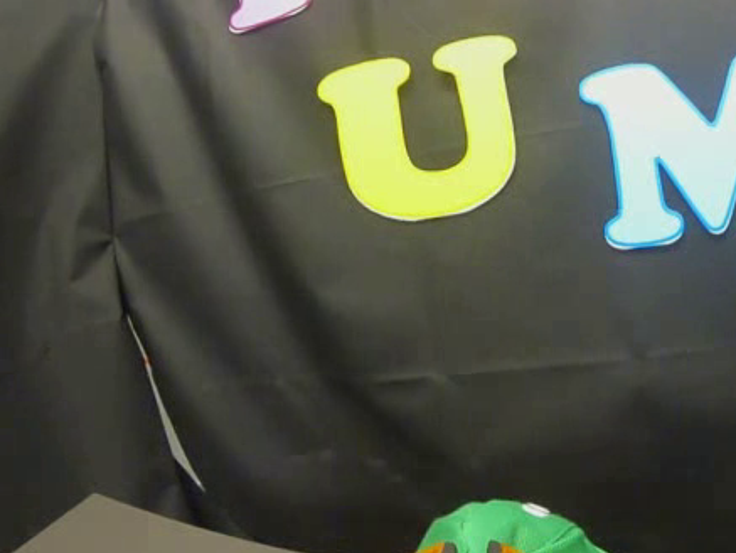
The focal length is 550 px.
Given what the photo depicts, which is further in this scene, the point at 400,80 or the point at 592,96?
the point at 400,80

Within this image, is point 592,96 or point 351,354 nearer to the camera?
point 592,96

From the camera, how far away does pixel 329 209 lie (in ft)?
2.990

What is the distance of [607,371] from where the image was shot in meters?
0.759

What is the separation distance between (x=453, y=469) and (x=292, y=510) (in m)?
0.373

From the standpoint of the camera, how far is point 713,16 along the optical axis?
2.006 feet

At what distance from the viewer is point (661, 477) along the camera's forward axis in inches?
28.88

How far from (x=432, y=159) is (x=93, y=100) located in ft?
2.383

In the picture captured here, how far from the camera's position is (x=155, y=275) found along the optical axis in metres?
1.000

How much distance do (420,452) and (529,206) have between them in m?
0.514

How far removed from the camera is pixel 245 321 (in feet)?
3.238

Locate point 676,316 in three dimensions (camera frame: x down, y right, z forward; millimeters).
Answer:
(59, 440, 703)

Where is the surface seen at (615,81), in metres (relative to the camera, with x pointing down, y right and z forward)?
(-0.335, 0.339, 0.698)

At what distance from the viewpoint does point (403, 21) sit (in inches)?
32.62

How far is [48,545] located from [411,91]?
2.860 feet

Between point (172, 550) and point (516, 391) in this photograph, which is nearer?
point (172, 550)

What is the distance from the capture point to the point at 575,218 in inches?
30.05

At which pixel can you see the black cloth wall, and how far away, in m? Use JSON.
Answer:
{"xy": [575, 375], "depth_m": 0.782}
